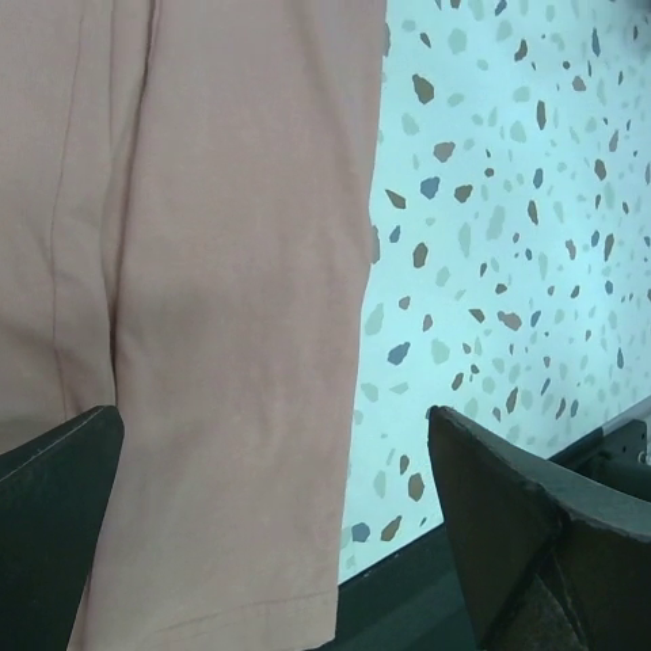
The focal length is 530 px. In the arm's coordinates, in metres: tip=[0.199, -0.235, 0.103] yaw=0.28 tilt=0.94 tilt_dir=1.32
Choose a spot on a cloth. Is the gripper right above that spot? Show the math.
Cloth: at (113, 190)
Where the gripper would land: (153, 372)
Gap right in the picture: about -0.017 m
Gap up in the picture: about 0.075 m
Picture right, in the arm's axes = (cos(yaw), sin(yaw)) = (cos(0.28), sin(0.28)) = (0.961, 0.276)
Picture up, in the arm's axes = (-sin(yaw), cos(yaw)) = (-0.276, 0.961)
Move = gap right * picture right + gap up * picture up = -0.017 * (0.961, 0.276) + 0.075 * (-0.276, 0.961) = (-0.037, 0.067) m
Target = tip + move = (0.199, -0.235) + (-0.037, 0.067) = (0.162, -0.168) m
Distance to move = sqrt((-0.037)^2 + 0.067^2) = 0.077 m
Lined up (within 0.02 m)? 0.077 >= 0.02, so no
